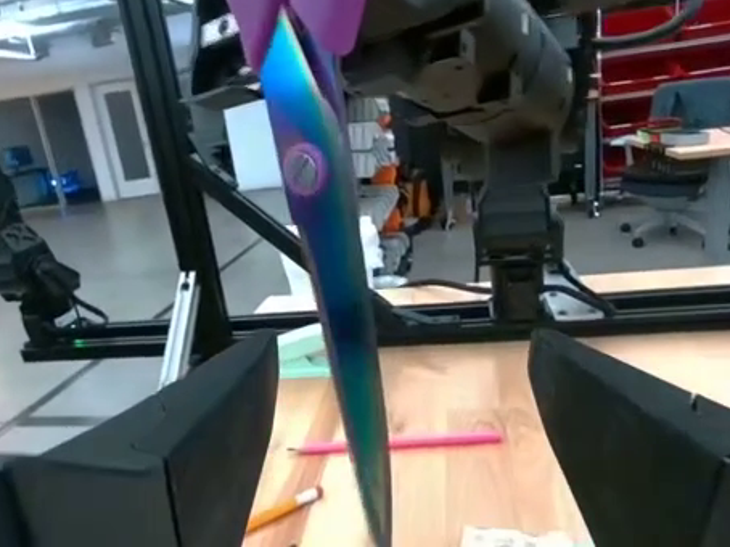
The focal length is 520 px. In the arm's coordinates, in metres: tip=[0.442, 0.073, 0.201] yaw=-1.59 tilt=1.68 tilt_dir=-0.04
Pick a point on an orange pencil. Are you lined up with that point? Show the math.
Orange pencil: pixel (274, 514)
Going straight down, the gripper lands at: (403, 348)
Gap right in the image: about -0.095 m
Gap up in the image: about 0.200 m, ignoring height (the point only appears below the landing spot because of the viewpoint)
Image right, in the arm's axes = (cos(yaw), sin(yaw)) = (cos(-1.59), sin(-1.59)) = (-0.019, -1.000)
Image up, in the arm's axes = (-sin(yaw), cos(yaw)) = (1.000, -0.019)
Move = gap right * image right + gap up * image up = -0.095 * (-0.019, -1.000) + 0.200 * (1.000, -0.019) = (0.202, 0.091) m
New position = tip + move = (0.442, 0.073) + (0.202, 0.091) = (0.644, 0.164) m
Length of the move = sqrt(0.202^2 + 0.091^2) = 0.222 m
Lined up (within 0.02 m)? 0.222 >= 0.02, so no
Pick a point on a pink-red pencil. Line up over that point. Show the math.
Pink-red pencil: pixel (467, 440)
Going straight down, the gripper lands at: (403, 348)
Gap right in the image: about 0.050 m
Gap up in the image: about 0.257 m, ignoring height (the point only appears below the landing spot because of the viewpoint)
Image right, in the arm's axes = (cos(yaw), sin(yaw)) = (cos(-1.59), sin(-1.59)) = (-0.019, -1.000)
Image up, in the arm's axes = (-sin(yaw), cos(yaw)) = (1.000, -0.019)
Move = gap right * image right + gap up * image up = 0.050 * (-0.019, -1.000) + 0.257 * (1.000, -0.019) = (0.256, -0.055) m
New position = tip + move = (0.442, 0.073) + (0.256, -0.055) = (0.698, 0.018) m
Length of the move = sqrt(0.256^2 + (-0.055)^2) = 0.262 m
Lined up already (within 0.02 m)? 0.262 >= 0.02, so no
